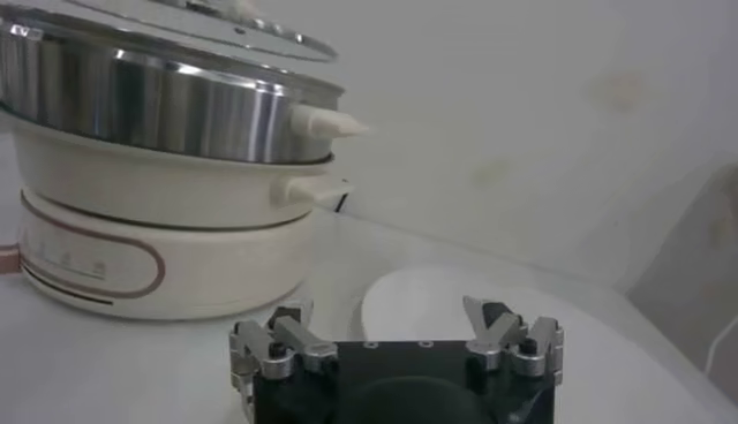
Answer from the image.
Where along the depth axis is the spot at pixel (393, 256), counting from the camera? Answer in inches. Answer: 22.9
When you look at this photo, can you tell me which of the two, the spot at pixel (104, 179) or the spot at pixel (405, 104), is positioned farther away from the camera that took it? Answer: spot at pixel (405, 104)
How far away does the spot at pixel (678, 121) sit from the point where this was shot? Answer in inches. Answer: 23.7
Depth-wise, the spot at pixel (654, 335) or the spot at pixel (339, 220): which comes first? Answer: spot at pixel (654, 335)
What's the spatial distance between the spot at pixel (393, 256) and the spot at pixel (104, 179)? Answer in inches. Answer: 15.6
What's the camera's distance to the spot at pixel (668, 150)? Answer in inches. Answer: 24.2
